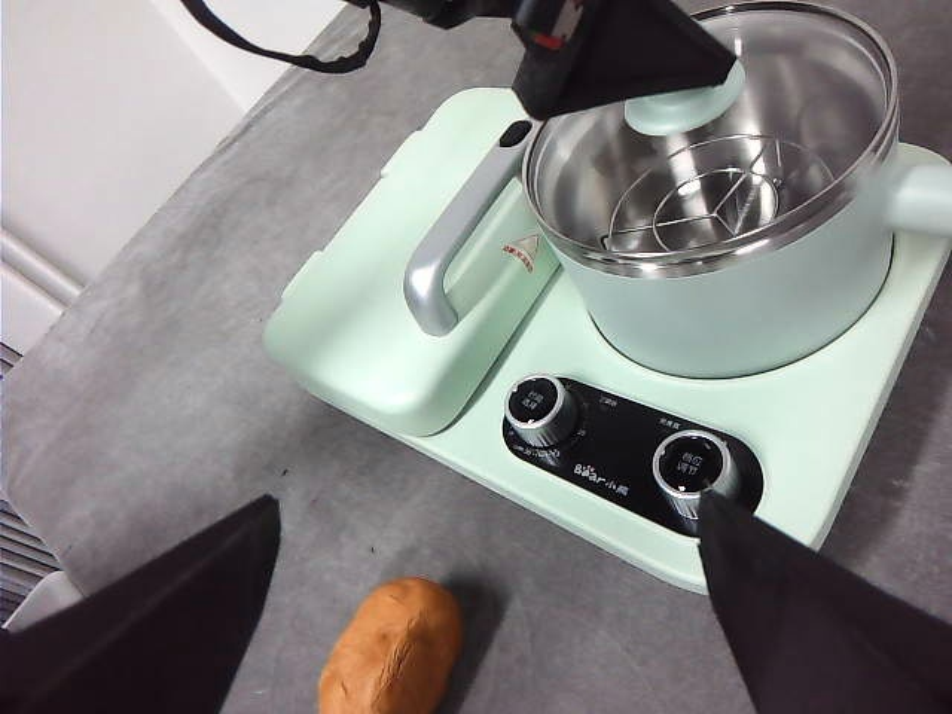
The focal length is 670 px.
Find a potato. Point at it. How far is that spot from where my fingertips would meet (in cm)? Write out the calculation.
Where the fingertips would meet: pixel (493, 515), depth ≈ 12.3 cm
Potato: pixel (390, 647), depth ≈ 32.6 cm
Forward = object depth - fingertip depth = 32.6 - 12.3 = 20.3 cm
Right of the fingertips ≈ -4.8 cm
Down from the fingertips ≈ 11.2 cm
Straight-line distance = sqrt(forward^2 + right^2 + down^2) = sqrt(20.3^2 + (-4.8)^2 + 11.2^2) = 23.7 cm
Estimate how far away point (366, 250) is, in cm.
44.9
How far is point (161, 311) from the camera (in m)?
0.713
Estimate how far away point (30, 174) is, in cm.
129.8
